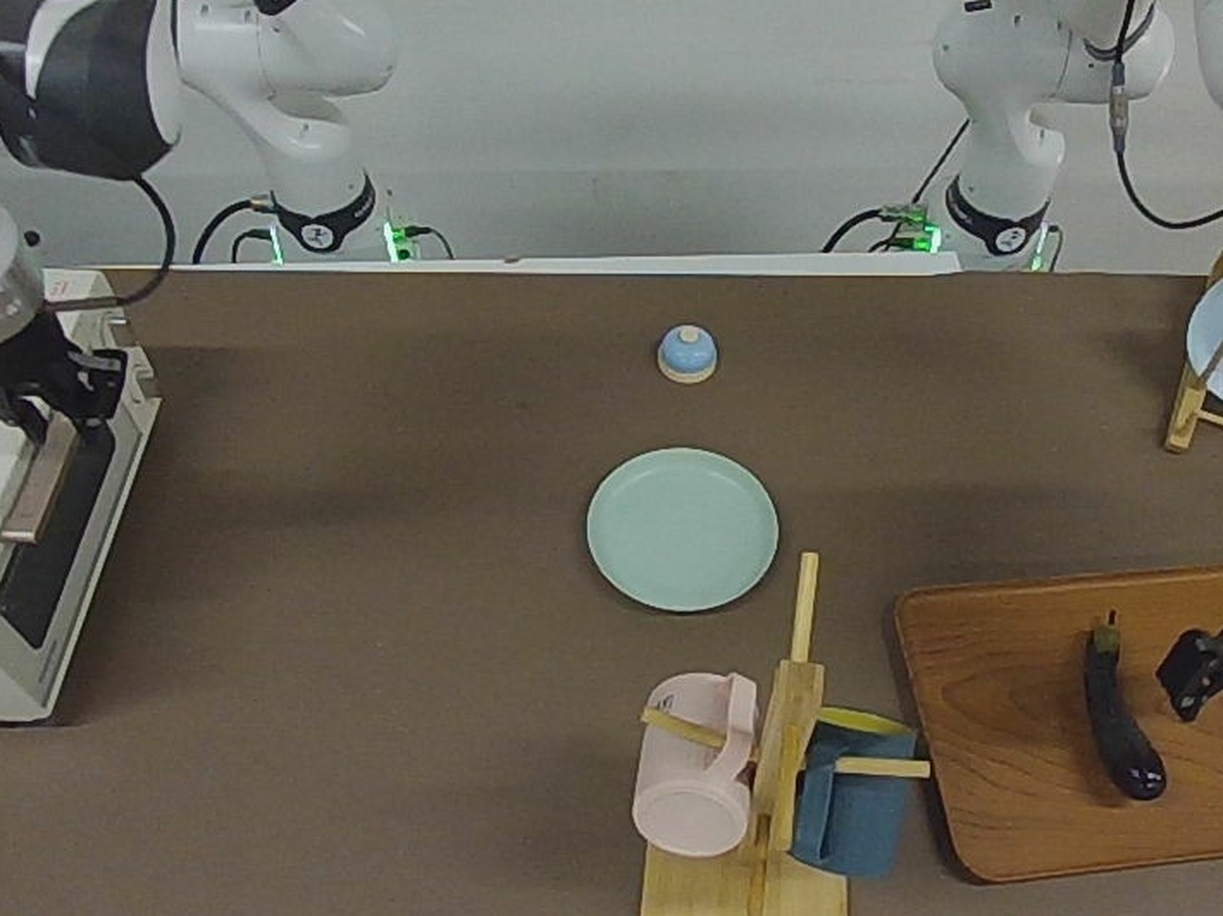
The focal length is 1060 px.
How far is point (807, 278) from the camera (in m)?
1.248
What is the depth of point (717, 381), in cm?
114.8
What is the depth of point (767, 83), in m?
1.758
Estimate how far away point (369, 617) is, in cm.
97.7
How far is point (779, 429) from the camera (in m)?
1.113
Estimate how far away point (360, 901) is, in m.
0.833
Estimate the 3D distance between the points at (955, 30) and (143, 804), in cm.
108.2
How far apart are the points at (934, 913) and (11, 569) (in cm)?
76.2
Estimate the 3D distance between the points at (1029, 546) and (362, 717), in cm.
64.4
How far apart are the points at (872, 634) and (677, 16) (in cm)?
110.7
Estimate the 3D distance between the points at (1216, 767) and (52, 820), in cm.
97.1
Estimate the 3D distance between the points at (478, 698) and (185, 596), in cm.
29.6
